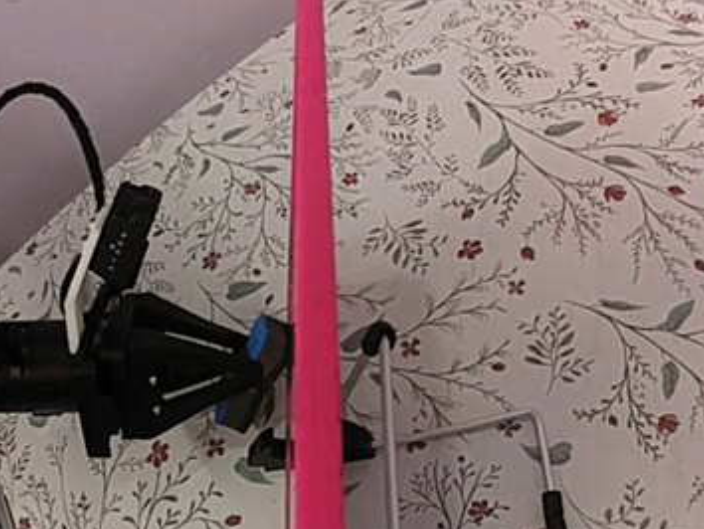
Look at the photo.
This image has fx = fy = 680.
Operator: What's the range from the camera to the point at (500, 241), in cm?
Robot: 43.7
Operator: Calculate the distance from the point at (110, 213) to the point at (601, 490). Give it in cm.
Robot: 28.9
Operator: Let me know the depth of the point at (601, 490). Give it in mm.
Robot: 317
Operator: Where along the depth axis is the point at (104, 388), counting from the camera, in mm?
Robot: 343
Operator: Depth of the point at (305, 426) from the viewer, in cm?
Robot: 8.9
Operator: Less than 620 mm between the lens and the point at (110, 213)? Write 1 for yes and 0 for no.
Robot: 1
